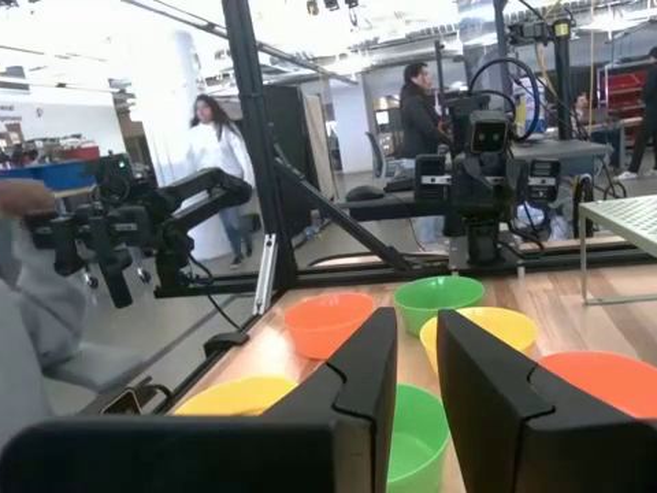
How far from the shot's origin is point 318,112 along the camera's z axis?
405.1 centimetres

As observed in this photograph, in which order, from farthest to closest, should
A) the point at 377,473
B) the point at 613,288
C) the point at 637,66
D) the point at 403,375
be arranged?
the point at 637,66
the point at 613,288
the point at 403,375
the point at 377,473

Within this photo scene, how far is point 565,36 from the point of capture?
1460 millimetres

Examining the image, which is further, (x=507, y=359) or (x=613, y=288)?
(x=613, y=288)

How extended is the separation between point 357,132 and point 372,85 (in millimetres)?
464

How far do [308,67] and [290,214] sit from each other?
3.672 meters

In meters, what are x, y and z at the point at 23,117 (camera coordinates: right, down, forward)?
(-2.388, -1.023, 3.771)

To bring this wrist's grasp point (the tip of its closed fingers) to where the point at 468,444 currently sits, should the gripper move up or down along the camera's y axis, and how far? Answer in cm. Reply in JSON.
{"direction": "down", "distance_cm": 1.7}

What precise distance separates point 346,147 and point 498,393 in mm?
4446

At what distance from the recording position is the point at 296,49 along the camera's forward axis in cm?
421.8

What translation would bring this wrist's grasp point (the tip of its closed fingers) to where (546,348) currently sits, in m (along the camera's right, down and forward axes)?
(0.224, 0.096, 0.369)

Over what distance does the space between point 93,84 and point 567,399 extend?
4746mm

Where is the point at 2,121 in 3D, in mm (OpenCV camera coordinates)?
(-2474, -957, 3663)

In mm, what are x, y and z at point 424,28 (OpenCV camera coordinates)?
(908, -2044, 4071)

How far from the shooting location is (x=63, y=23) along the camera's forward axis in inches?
141.31

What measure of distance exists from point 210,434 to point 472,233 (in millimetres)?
738

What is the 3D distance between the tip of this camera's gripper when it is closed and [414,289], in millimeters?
530

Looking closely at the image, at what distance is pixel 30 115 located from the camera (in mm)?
3803

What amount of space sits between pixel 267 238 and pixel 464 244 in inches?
14.40

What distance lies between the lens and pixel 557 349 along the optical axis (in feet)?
1.536

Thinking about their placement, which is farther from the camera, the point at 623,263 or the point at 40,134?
the point at 40,134

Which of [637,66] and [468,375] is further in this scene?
[637,66]

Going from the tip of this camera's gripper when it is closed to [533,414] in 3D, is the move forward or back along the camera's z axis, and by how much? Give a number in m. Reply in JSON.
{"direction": "back", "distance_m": 0.051}

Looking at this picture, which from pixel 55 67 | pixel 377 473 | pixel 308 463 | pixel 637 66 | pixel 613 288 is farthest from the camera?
pixel 55 67

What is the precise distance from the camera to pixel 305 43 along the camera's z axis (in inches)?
165.18

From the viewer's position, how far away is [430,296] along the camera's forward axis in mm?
629

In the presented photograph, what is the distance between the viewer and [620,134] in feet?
11.725
